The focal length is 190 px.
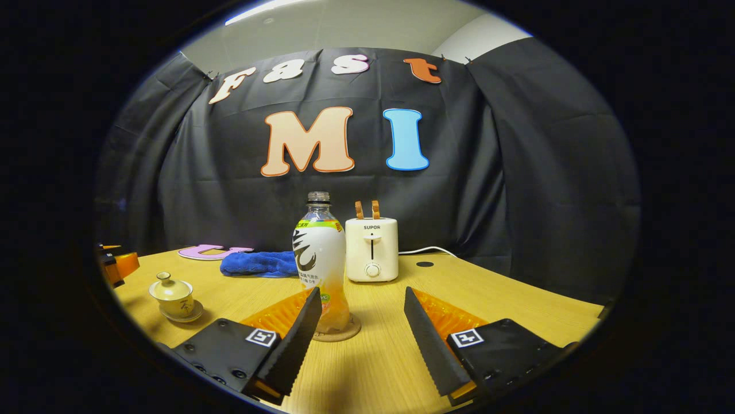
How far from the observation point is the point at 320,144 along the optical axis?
648mm

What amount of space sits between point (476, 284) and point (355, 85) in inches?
37.43

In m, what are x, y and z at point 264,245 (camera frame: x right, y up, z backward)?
(-0.446, -0.170, -0.702)

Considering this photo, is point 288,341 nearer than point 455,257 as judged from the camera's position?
Yes

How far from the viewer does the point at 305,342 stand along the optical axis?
0.272ft

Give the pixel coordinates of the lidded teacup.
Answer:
(172, 296)

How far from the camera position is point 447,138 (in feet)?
2.218

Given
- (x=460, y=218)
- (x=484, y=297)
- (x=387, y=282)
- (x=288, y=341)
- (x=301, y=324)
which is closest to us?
(x=288, y=341)

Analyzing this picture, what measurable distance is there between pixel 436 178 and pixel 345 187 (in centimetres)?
35.0

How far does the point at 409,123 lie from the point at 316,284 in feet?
2.399

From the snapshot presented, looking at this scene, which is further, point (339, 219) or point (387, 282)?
point (339, 219)

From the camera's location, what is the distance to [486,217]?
26.74 inches

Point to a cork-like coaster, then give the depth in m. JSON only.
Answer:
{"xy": [350, 332], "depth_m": 0.210}

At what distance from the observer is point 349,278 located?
432 mm

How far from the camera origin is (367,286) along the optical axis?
15.82 inches

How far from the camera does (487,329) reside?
61 millimetres

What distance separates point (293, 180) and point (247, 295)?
504 mm

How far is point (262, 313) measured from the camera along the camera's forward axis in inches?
3.47

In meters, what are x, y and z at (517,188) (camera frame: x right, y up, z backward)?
(0.649, 0.109, -0.607)
